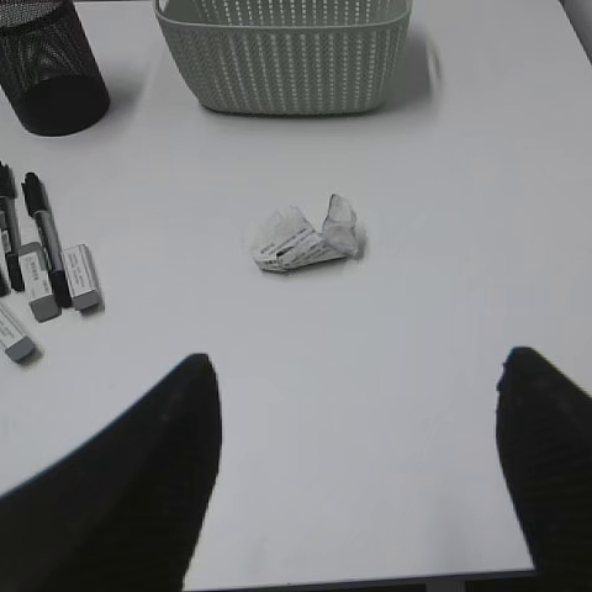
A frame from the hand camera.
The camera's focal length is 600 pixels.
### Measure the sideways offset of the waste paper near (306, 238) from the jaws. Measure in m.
0.034 m to the left

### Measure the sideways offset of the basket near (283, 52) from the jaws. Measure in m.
0.054 m to the left

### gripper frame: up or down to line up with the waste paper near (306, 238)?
down

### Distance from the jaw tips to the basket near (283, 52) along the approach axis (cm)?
39.7 cm

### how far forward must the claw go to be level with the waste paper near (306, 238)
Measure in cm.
29.3 cm

